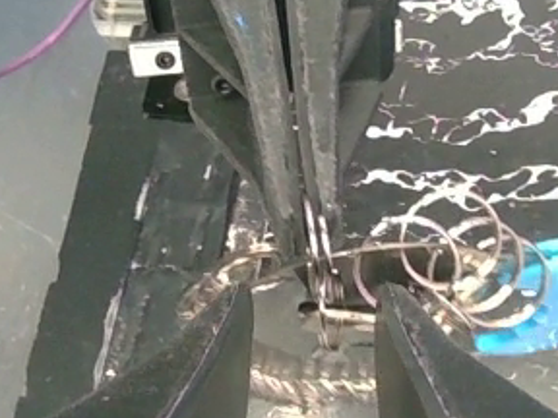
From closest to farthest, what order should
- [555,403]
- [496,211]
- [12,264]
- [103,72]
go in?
[555,403] → [496,211] → [12,264] → [103,72]

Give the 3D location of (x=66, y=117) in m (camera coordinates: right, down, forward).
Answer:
(-0.164, -0.072, 0.599)

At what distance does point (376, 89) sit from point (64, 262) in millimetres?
394

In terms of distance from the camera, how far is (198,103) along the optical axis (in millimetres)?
206

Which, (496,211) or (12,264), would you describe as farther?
(12,264)

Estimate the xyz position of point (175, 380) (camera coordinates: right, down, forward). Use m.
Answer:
(-0.013, 0.021, 0.095)

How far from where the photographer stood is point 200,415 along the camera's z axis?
0.089 m

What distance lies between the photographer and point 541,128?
1.657ft

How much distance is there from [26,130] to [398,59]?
0.293 m

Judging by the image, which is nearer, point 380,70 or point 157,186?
point 380,70

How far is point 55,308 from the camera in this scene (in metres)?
0.547

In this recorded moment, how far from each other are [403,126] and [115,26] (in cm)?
25.0

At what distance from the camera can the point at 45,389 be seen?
52.9cm

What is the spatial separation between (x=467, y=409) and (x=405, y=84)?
474mm

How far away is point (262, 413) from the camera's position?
48.9cm

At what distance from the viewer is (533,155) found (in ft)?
1.641

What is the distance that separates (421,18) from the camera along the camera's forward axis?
554mm
